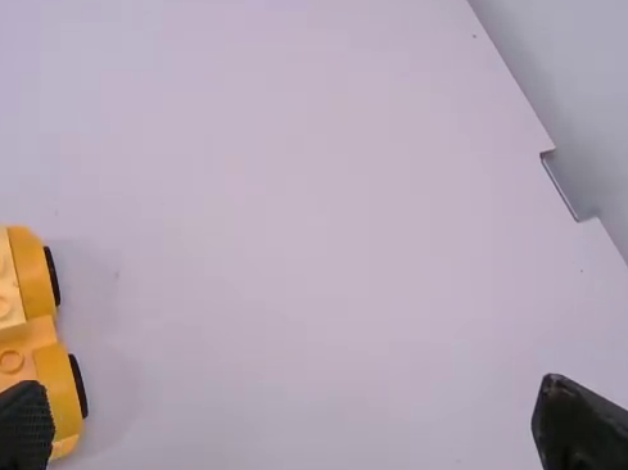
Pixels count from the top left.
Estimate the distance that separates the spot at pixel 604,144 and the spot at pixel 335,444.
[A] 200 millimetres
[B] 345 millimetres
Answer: B
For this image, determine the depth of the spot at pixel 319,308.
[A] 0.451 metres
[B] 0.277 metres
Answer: B
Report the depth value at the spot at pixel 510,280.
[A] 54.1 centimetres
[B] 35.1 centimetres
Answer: B
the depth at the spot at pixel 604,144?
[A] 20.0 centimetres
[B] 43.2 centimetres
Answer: B
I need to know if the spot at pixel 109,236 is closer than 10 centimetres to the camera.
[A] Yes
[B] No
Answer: B
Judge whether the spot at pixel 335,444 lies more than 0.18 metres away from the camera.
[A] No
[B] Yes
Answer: B
